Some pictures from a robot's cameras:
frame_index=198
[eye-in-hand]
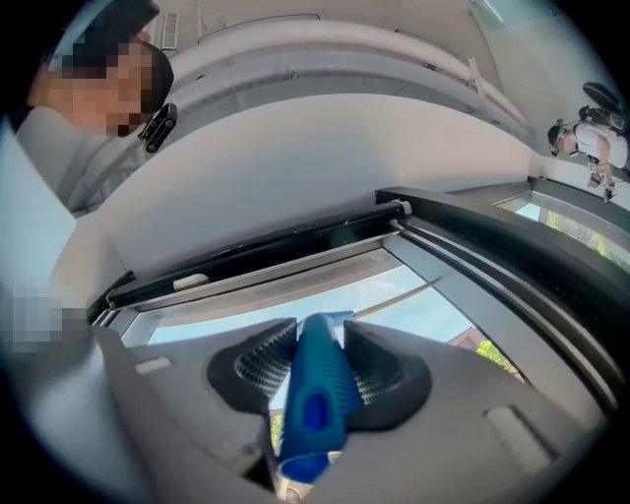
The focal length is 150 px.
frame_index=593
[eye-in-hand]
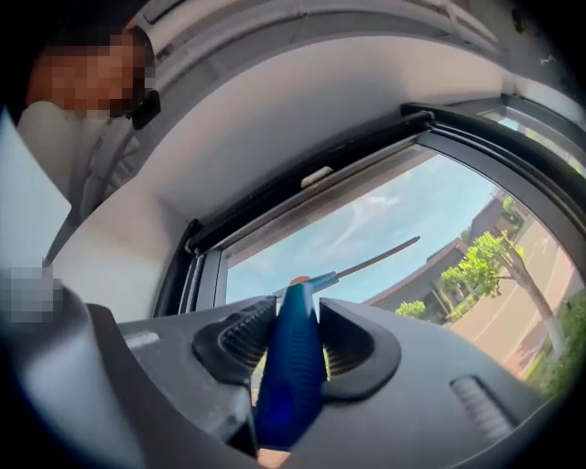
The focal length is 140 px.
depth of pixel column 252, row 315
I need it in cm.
6.7

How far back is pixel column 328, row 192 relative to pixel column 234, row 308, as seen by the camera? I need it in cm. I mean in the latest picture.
30.6

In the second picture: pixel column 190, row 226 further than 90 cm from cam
nope

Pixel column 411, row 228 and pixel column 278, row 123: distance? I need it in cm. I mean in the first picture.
32.2

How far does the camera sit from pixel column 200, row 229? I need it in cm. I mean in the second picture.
42.8

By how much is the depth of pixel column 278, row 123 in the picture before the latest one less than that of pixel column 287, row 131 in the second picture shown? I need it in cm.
7.3

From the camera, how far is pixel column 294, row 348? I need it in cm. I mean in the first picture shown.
9.9

